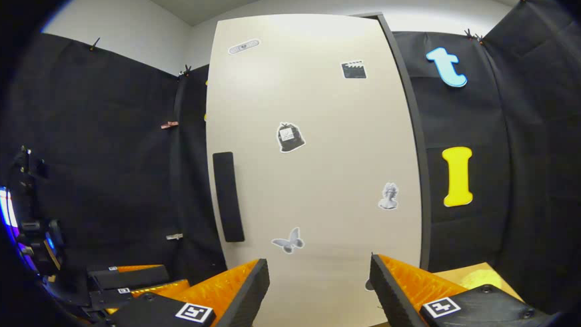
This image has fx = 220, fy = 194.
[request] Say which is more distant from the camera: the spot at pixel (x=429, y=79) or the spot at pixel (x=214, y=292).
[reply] spot at pixel (x=429, y=79)
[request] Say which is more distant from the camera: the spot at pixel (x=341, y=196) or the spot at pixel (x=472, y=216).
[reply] spot at pixel (x=472, y=216)
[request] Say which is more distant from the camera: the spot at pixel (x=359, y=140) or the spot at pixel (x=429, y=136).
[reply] spot at pixel (x=429, y=136)
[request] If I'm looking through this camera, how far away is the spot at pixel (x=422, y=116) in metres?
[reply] 0.789
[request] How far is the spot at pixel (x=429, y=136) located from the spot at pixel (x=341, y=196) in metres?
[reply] 0.711
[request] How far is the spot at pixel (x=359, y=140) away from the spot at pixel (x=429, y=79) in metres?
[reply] 0.802
